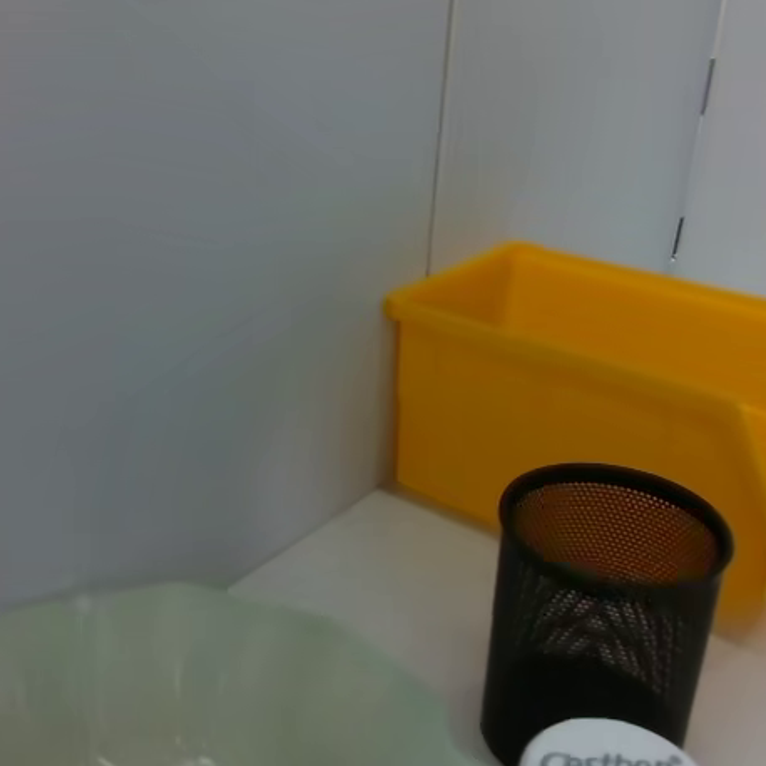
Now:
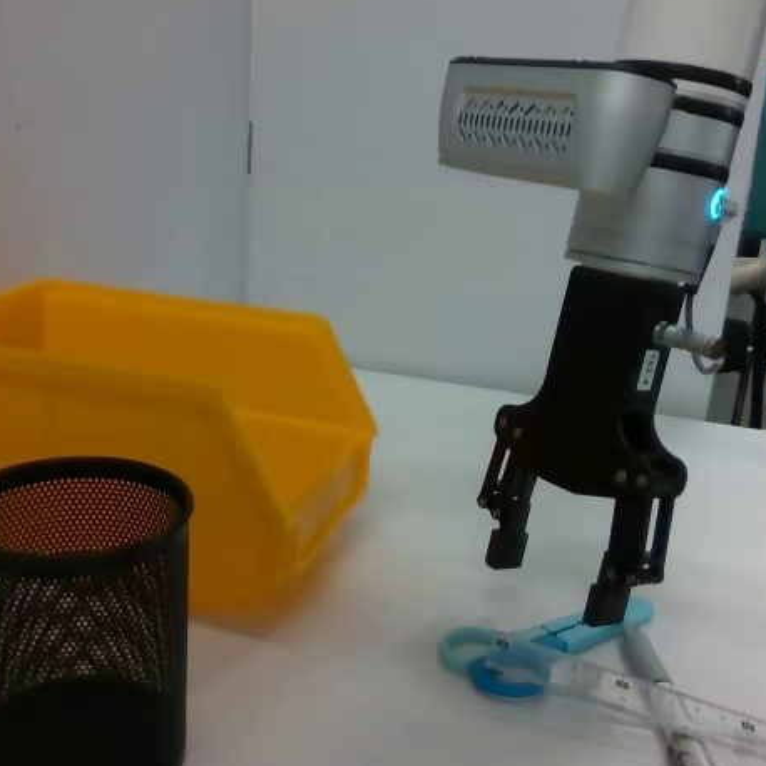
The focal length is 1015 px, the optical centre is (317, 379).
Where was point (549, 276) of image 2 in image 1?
out of view
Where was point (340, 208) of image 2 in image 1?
out of view
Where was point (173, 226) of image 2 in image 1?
[626, 176]
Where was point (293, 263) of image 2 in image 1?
[739, 211]
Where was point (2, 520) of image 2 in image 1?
[530, 517]
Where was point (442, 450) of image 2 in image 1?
out of view
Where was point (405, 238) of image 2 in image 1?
out of view
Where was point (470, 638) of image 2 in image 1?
out of view
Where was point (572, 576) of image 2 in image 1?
out of view
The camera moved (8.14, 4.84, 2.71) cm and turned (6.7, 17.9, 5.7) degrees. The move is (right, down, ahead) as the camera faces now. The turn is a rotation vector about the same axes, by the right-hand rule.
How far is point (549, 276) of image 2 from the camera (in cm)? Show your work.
Match in image 1: out of view, so can't triangulate
Depth: about 83.2 cm
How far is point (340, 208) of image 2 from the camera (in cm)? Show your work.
Match in image 1: out of view, so can't triangulate
Depth: about 87.3 cm
